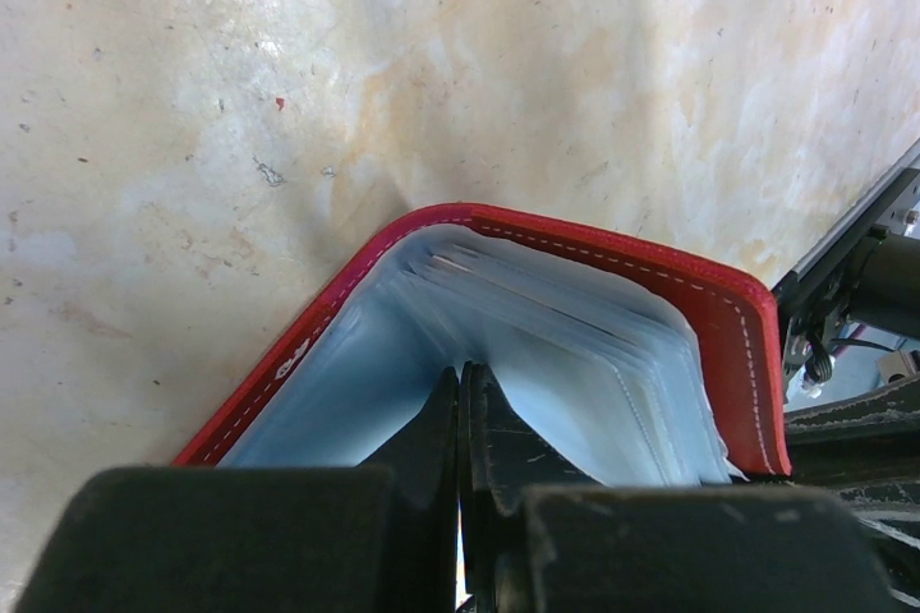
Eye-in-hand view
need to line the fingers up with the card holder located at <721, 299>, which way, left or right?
right
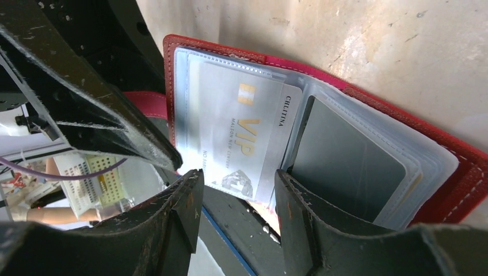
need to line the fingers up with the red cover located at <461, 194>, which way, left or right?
right
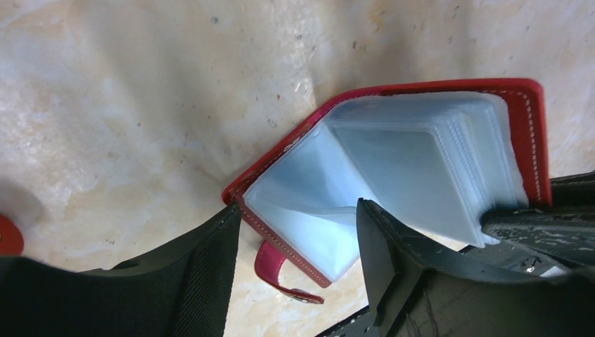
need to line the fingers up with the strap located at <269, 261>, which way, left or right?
left
